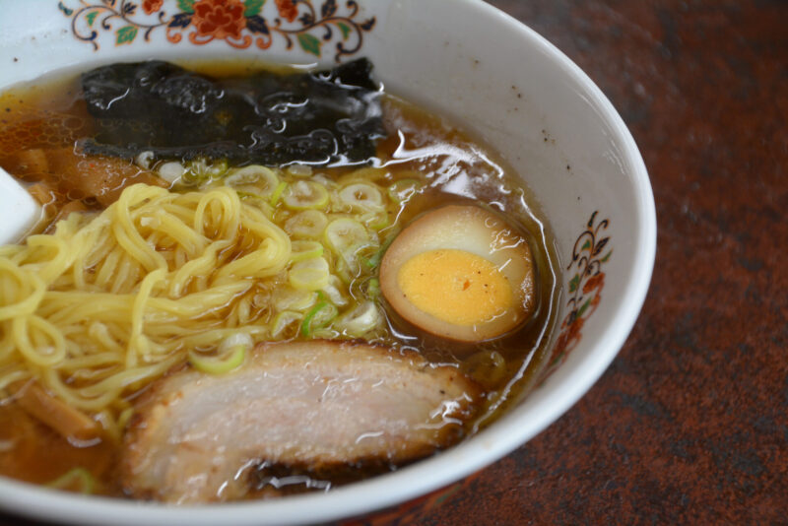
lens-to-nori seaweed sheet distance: 12.7 in.
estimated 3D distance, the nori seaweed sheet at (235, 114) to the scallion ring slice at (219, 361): 4.3 in.
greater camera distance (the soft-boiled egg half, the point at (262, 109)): The point at (262, 109).
